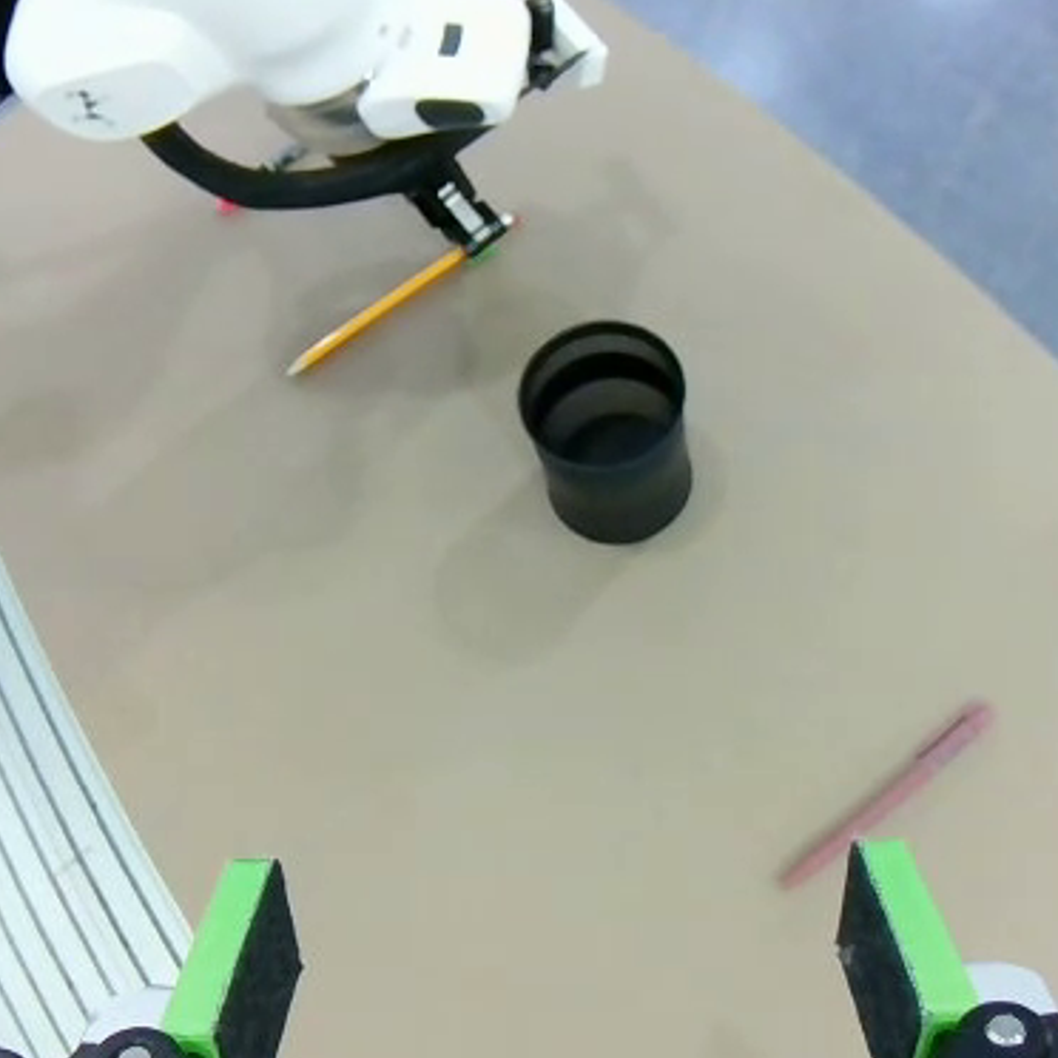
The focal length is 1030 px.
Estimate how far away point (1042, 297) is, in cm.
161.5
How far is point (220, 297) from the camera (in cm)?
68.0
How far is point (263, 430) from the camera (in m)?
0.634
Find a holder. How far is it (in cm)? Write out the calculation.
Pixel: (604, 430)
Edge pixels: (595, 322), (614, 543)
Apparent size = sqrt((614 - 595)^2 + (543 - 322)^2) = 222 px
True size: about 11.9 cm
Distance = focal length * true size / apparent size = 1030 * 11.9 / 222 = 55.2 cm
